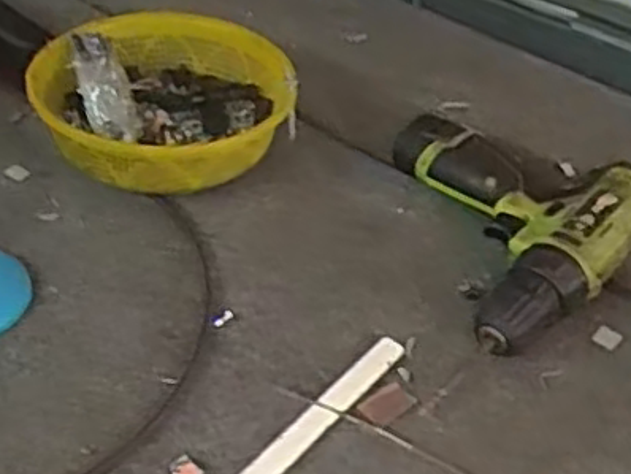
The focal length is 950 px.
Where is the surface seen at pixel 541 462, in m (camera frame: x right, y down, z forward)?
(0.126, 0.126, 0.541)

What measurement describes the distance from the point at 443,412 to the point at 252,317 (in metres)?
0.133

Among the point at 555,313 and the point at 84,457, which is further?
the point at 555,313

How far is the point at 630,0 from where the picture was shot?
161.0 cm

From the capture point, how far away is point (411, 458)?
1.753ft

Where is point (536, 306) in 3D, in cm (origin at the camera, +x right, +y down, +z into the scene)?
(13.6, 4.3, 59.7)

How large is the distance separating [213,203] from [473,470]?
0.894 feet

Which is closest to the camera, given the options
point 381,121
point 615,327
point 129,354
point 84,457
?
point 84,457

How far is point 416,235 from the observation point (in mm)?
686

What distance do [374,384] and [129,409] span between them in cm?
14.5

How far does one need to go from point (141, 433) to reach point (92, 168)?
0.696ft

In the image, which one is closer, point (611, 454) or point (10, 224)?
point (611, 454)

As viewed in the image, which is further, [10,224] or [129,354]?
[10,224]

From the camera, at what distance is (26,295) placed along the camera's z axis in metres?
0.589

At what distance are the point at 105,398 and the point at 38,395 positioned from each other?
0.124 ft

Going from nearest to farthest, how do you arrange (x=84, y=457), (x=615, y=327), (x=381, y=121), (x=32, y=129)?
(x=84, y=457), (x=615, y=327), (x=32, y=129), (x=381, y=121)

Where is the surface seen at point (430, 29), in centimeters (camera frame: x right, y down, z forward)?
(11.0, -20.0, 92.4)

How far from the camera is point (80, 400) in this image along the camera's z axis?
53.6 centimetres

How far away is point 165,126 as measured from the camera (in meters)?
0.711

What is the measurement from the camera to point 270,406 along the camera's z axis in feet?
1.795

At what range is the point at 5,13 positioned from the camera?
83.3cm

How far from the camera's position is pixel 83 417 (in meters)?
0.527

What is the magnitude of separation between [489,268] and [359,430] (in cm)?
16.5
